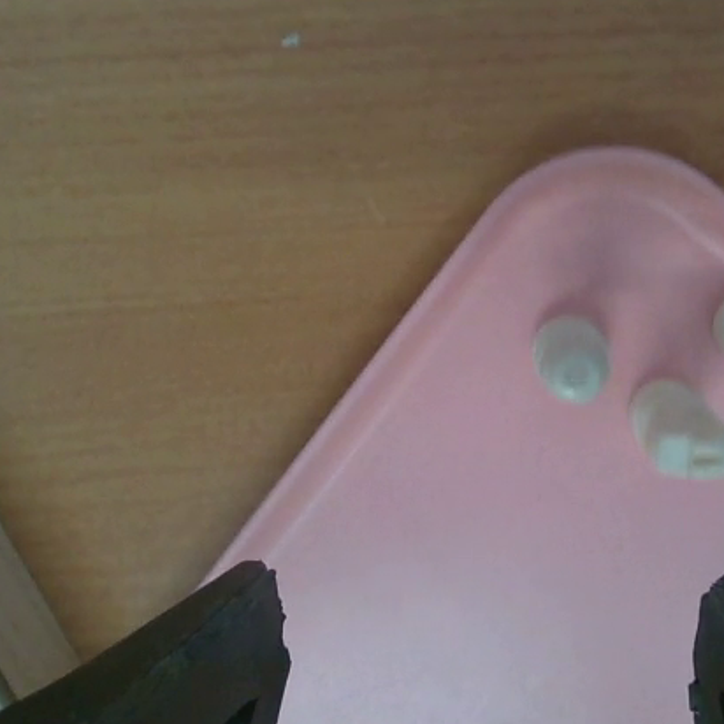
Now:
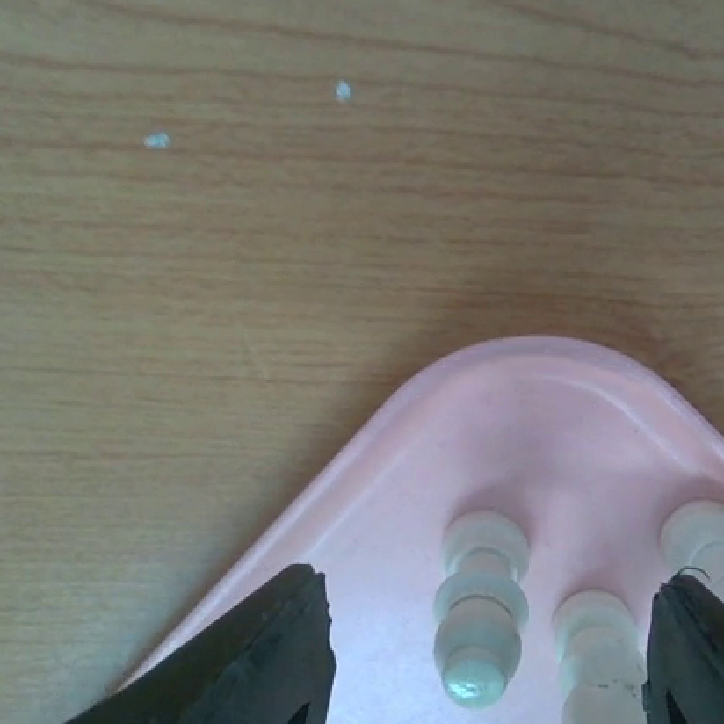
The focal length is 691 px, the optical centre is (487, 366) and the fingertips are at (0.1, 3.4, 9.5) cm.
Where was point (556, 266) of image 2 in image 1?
[608, 108]
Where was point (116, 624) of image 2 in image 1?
[265, 448]
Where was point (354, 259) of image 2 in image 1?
[447, 119]
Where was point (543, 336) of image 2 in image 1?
[605, 149]
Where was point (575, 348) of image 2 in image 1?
[633, 157]
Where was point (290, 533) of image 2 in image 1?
[397, 355]
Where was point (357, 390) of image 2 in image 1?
[455, 224]
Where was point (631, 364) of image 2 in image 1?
[678, 165]
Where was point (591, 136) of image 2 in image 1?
[626, 1]
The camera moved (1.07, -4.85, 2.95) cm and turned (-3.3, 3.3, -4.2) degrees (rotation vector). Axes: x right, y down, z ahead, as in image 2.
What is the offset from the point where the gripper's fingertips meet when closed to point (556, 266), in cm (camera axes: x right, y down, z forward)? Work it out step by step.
Same point in image 1: (608, 108)
Lens distortion: small
Without the rotation = (608, 108) rotated by (3.3, -3.3, 4.2) degrees = (590, 73)
Parallax in y = 73 − 266 = -193 px
Pixels from centre = 73 − 366 = -293 px
Depth = (focal length × move down − pixels from centre × move ahead) / parallax = (691 × (-4.85) − (-293) × 2.95) / (-193) = (-3351.35 − (-864.35)) / (-193) = -2487 / (-193) = 12.9 cm
Right of the camera = (x − centre x) × depth / focal length = (556 − 487) × 12.9 / 691 = 1.3 cm
Down from the camera = (y − centre y) × depth / focal length = (266 − 366) × 12.9 / 691 = -1.9 cm
From the fingertips = (right, down, depth) − fingertips = (1.3, -1.9, 12.9) − (0.1, 3.4, 9.5) = (1.2, -5.3, 3.4) cm
Between the fingers? no
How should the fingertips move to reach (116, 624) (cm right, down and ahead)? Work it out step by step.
Same point in image 1: (265, 448)
Lens distortion: small
Without the rotation = (265, 448) rotated by (3.3, -3.3, 4.2) degrees = (217, 391)
Parallax in y = 391 − 624 = -233 px
Pixels from centre = 391 − 366 = 25 px
Depth = (focal length × move down − pixels from centre × move ahead) / parallax = (691 × (-4.85) − 25 × 2.95) / (-233) = (-3351.35 − 73.75) / (-233) = -3425.1 / (-233) = 14.7 cm
Right of the camera ≈ -8.0 cm
Down from the camera ≈ 5.6 cm
From the fingertips = (right, down, depth) − fingertips = (-8.0, 5.6, 14.7) − (0.1, 3.4, 9.5) = (-8.1, 2.2, 5.2) cm
Between the fingers? no
